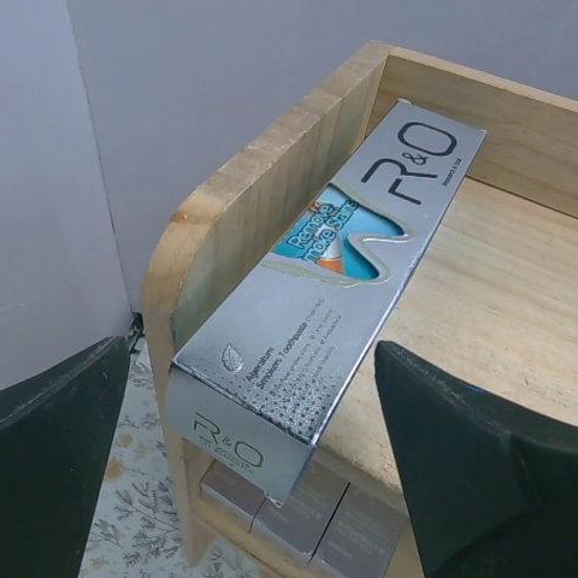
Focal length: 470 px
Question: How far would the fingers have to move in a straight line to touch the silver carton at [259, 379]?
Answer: Approx. 1.8 cm

